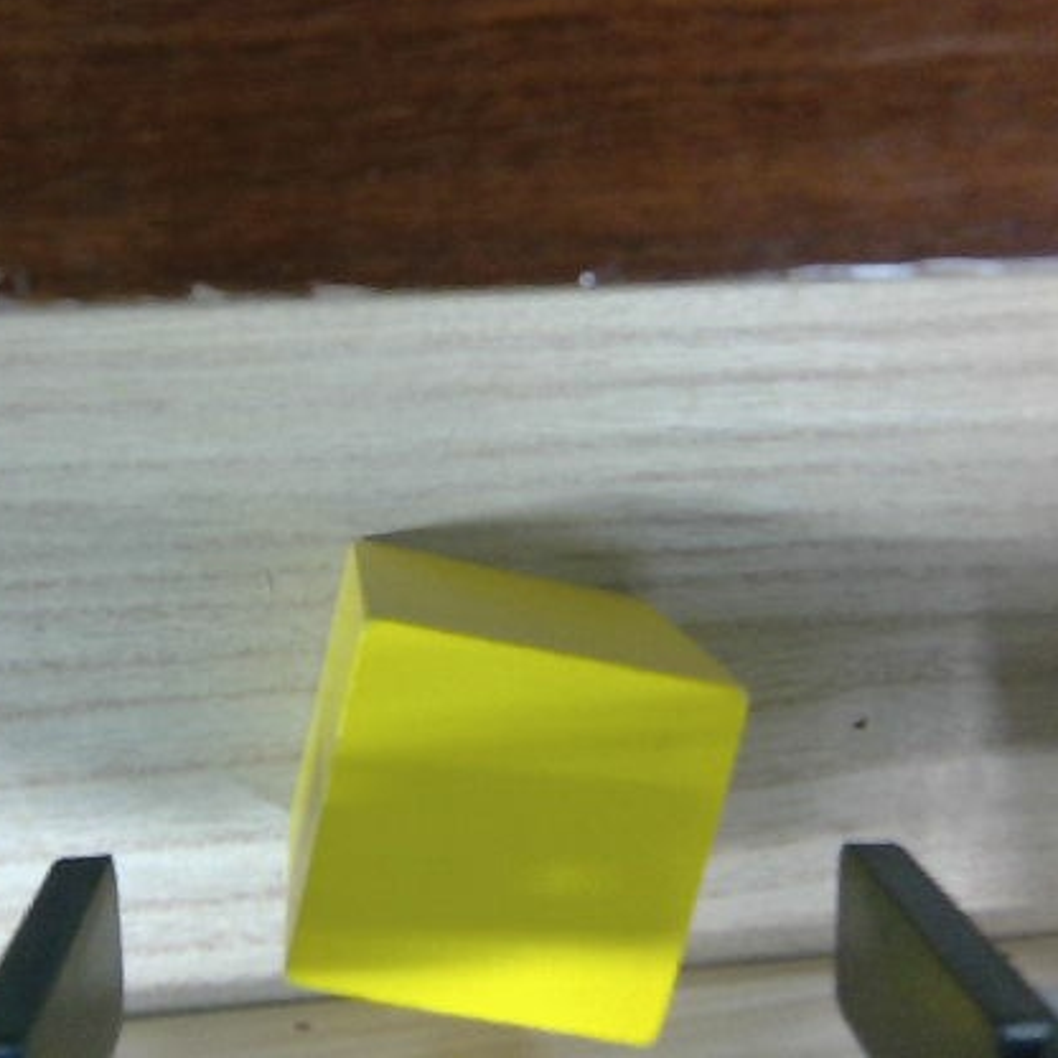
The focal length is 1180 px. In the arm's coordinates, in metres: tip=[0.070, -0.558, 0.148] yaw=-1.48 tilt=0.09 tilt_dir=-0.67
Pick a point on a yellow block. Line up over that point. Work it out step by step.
Yellow block: pixel (520, 754)
Spot straight below the gripper: (469, 875)
Error right in the image ≈ 0.005 m
Error up in the image ≈ 0.021 m
Image right, in the arm's axes = (cos(yaw), sin(yaw)) = (cos(-1.48), sin(-1.48)) = (0.091, -0.996)
Image up, in the arm's axes = (-sin(yaw), cos(yaw)) = (0.996, 0.091)
Move = error right * image right + error up * image up = 0.005 * (0.091, -0.996) + 0.021 * (0.996, 0.091) = (0.021, -0.003) m
Goal = tip + move = (0.070, -0.558) + (0.021, -0.003) = (0.091, -0.561) m
Length of the move = sqrt(0.021^2 + (-0.003)^2) = 0.021 m
Lined up before the move (within 0.02 m)? 0.021 >= 0.02, so no
